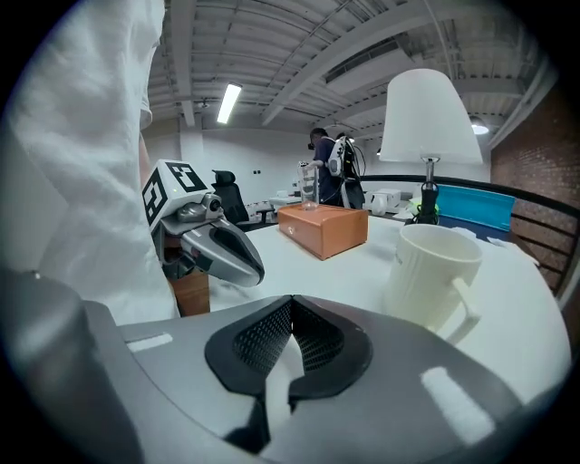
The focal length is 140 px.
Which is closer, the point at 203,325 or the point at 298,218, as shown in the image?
the point at 203,325

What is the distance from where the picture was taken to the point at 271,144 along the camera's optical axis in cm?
369.1

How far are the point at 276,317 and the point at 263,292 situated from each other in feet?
0.419

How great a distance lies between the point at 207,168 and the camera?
306.5cm

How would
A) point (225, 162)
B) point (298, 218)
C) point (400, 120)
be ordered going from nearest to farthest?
point (400, 120) → point (298, 218) → point (225, 162)

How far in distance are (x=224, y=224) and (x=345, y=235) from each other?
0.760 ft

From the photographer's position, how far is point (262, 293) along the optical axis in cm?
19.5

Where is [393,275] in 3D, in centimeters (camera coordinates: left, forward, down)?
(-11.0, 12.3, 5.2)

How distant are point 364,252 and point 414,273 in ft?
0.630

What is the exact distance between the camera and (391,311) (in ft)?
0.396

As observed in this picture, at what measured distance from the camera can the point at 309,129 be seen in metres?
4.075

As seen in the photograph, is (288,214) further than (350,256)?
Yes

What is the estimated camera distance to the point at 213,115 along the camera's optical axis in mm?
2763

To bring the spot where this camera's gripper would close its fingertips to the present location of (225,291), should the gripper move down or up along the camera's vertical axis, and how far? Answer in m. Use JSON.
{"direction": "down", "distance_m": 0.052}

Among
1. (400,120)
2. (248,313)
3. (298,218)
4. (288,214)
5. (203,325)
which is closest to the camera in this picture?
(203,325)

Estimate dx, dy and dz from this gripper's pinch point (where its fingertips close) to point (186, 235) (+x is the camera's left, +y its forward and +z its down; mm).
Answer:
(108, 22, -45)

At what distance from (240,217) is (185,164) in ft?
4.743

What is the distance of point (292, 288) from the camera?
20.1 centimetres

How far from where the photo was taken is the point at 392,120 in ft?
0.600

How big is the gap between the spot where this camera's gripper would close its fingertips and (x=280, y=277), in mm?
129

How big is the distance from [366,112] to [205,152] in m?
4.390

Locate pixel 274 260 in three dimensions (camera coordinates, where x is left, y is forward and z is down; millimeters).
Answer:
(38, 287, 70)

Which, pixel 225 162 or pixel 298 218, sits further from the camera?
pixel 225 162

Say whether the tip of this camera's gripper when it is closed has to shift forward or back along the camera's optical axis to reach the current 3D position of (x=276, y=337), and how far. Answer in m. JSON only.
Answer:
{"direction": "back", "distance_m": 0.029}

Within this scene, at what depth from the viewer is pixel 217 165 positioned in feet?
10.390

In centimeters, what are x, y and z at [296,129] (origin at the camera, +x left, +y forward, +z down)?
(-16.4, 387.9, -320.4)

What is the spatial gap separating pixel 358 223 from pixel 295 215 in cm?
15.2
